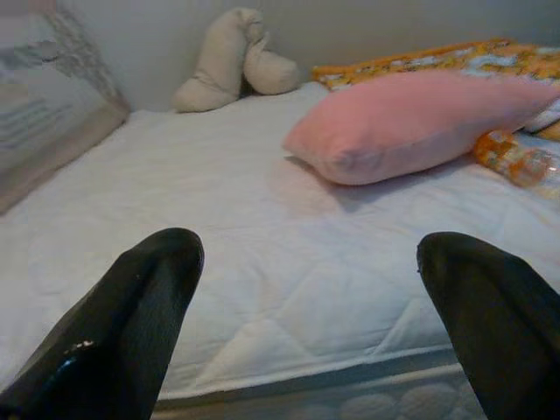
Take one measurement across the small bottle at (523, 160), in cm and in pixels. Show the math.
Real size ≈ 5.2 cm
Endpoints: (513, 183), (530, 147)
Apparent size = √((530 − 513)² + (183 − 147)²) = 40 px
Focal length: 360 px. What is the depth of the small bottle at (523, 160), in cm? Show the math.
Depth = focal length × real size ÷ apparent size = 360 × 5.2 ÷ 40 = 46.8 cm
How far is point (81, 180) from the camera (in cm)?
81.0
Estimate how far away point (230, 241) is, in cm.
48.8
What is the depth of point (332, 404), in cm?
37.0
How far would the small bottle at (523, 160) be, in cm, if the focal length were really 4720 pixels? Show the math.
Depth = focal length × real size ÷ apparent size = 4720 × 5.2 ÷ 40 = 613.6 cm
